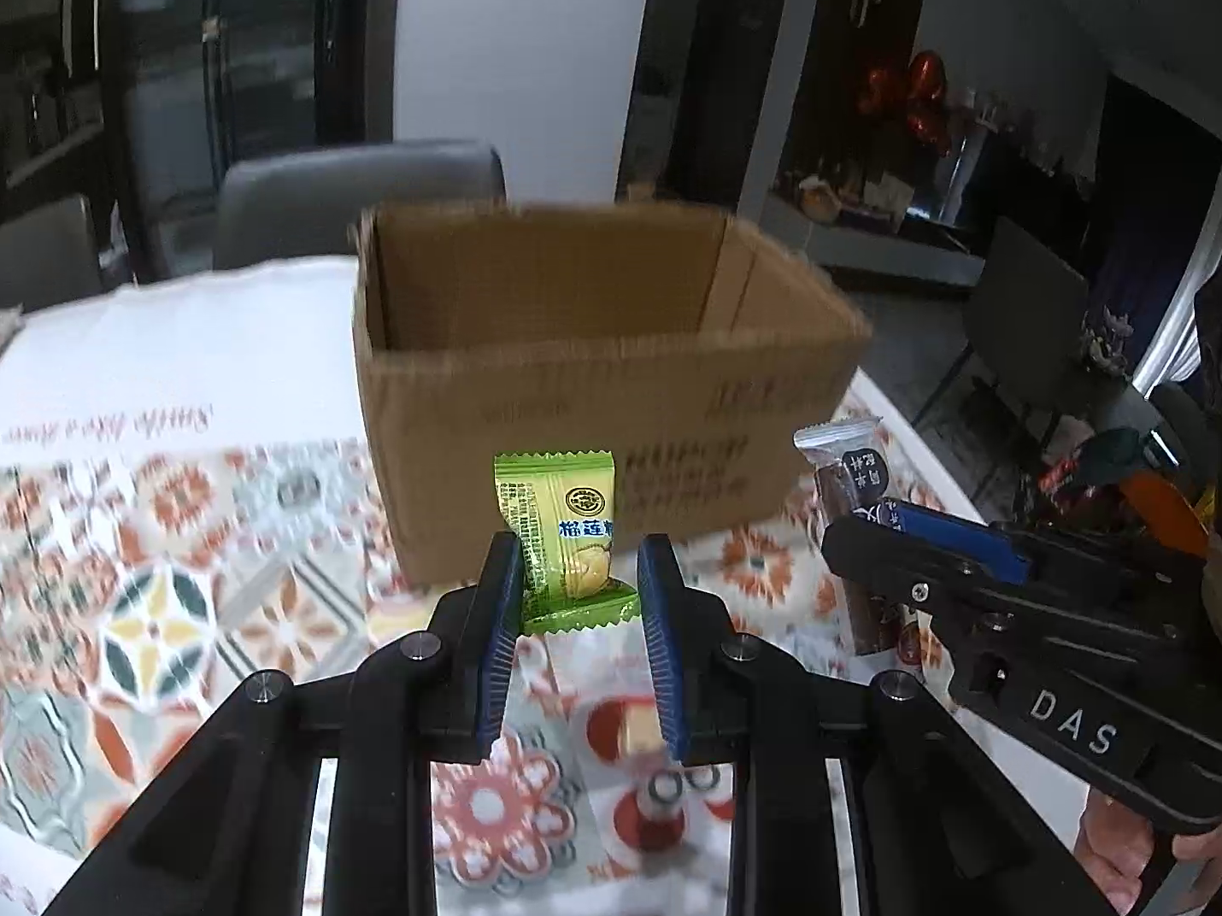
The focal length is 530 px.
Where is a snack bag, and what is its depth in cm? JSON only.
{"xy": [555, 500], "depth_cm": 12.6}
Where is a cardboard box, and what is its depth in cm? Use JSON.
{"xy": [565, 369], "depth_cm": 18.3}
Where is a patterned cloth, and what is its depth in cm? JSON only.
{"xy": [208, 584], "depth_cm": 23.8}
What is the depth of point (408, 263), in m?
0.283
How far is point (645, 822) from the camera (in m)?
0.186
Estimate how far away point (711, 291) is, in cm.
35.8
